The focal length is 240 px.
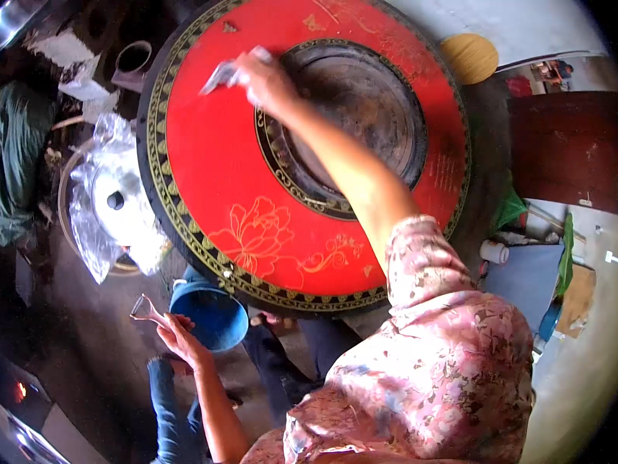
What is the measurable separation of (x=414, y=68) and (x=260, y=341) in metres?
1.391

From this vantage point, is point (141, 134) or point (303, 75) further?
point (303, 75)

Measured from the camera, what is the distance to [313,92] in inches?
17.95

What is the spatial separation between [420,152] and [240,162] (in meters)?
0.467

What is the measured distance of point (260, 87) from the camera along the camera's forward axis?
373 millimetres

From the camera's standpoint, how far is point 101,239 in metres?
0.512

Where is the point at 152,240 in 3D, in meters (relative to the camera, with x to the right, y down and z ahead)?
(-0.432, 0.024, 0.555)

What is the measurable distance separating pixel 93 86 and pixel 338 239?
0.984m

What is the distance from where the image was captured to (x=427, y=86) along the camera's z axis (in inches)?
21.58

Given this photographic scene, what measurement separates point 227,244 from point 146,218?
284mm

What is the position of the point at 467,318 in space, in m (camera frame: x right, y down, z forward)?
(0.114, 0.061, 0.133)

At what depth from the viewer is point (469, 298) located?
0.151 metres

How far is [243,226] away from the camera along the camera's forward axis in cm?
47.6

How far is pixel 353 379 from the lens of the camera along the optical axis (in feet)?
0.812

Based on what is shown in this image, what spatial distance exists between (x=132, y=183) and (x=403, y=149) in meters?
0.732

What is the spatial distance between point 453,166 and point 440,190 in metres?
0.102

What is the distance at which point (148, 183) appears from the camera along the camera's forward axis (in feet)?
1.293

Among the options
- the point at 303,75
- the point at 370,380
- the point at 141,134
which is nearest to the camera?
the point at 370,380

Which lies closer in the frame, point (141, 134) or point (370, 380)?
point (370, 380)

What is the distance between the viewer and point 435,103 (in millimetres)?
566

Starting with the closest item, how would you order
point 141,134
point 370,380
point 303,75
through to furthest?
point 370,380, point 141,134, point 303,75

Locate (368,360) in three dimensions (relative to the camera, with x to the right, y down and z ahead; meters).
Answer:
(0.072, 0.150, 0.243)
